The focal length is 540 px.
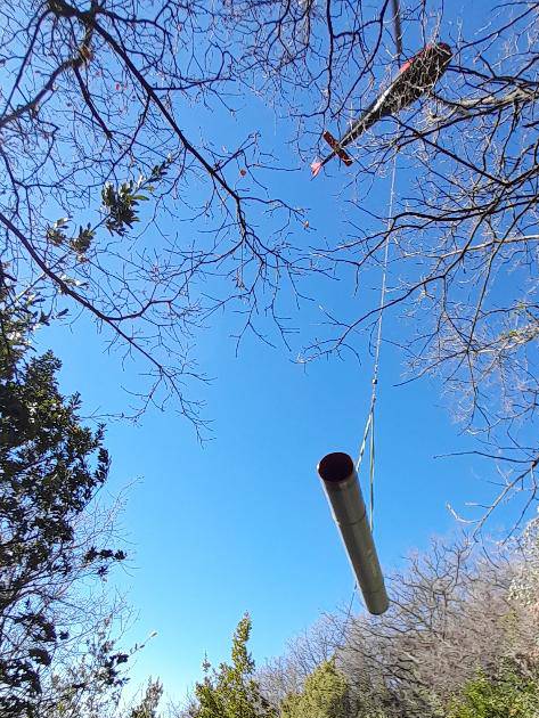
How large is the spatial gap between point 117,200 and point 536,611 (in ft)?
28.0

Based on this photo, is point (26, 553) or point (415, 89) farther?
point (26, 553)

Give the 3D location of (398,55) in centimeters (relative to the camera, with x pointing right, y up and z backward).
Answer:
(63, 140, -272)

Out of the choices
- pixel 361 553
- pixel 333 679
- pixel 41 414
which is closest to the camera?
pixel 361 553

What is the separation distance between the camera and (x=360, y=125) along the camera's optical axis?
2493mm

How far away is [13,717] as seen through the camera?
3.73 m

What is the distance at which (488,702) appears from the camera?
1144 centimetres

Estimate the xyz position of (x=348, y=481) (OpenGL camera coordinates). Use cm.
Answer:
(22, -34, -142)

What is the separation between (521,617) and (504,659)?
197cm

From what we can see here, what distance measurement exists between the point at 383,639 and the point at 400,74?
2448cm

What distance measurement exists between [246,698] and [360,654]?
15.0 meters

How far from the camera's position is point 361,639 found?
2288cm

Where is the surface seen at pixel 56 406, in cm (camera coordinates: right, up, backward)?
(-177, -45, -483)

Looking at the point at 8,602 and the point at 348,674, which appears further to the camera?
the point at 348,674

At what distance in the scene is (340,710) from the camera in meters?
14.1

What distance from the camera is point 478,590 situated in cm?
1476

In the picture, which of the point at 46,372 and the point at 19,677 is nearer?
the point at 19,677

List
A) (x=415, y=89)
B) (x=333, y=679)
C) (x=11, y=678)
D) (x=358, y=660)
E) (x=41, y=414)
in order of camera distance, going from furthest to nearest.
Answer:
(x=358, y=660), (x=333, y=679), (x=41, y=414), (x=11, y=678), (x=415, y=89)

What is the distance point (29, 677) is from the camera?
151 inches

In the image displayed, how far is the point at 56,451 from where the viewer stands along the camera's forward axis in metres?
4.71

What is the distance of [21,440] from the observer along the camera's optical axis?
4.32 metres

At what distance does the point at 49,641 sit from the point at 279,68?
412 cm

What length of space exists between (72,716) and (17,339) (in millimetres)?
3159
